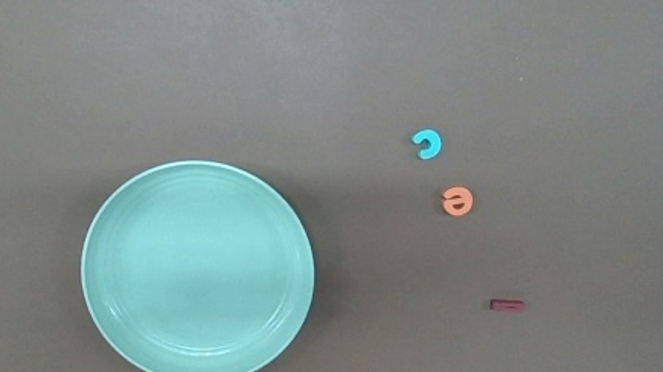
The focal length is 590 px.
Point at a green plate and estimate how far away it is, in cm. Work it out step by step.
Position in the image: (198, 273)
Opposite edges: (83, 272), (313, 272)
Span in the image = 313 - 83 = 230 px
Actual span ~ 19.6 cm
Distance = focal length * actual span / span in the image = 590 * 19.6 / 230 = 50.3 cm
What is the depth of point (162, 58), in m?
0.493
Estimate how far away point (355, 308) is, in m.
0.532
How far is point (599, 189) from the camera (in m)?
0.509
